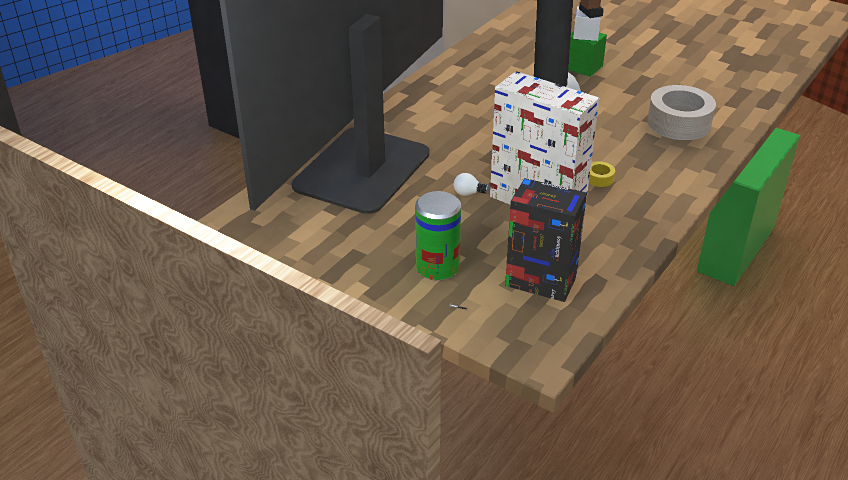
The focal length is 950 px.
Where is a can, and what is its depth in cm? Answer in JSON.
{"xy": [437, 235], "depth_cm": 136.3}
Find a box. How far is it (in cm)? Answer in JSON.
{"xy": [541, 135], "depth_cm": 145.4}
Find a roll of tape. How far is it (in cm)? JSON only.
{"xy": [681, 121], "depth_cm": 169.9}
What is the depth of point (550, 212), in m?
1.298
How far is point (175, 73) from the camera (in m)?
3.771
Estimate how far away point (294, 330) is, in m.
0.940
